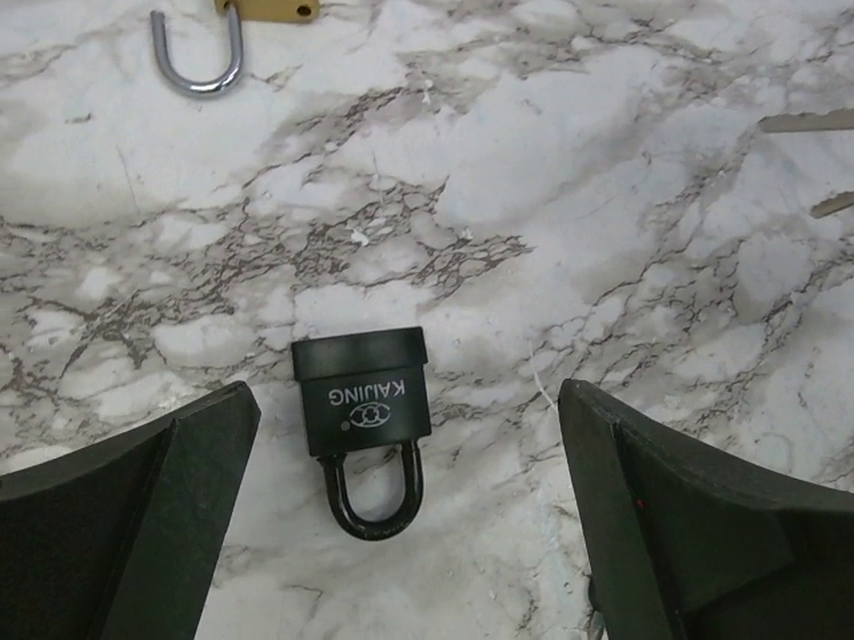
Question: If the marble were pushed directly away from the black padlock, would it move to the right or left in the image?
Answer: right

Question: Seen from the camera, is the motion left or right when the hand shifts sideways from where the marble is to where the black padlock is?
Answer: left

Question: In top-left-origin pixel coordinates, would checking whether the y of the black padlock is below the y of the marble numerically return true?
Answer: no

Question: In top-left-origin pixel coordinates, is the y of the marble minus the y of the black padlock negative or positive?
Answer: negative

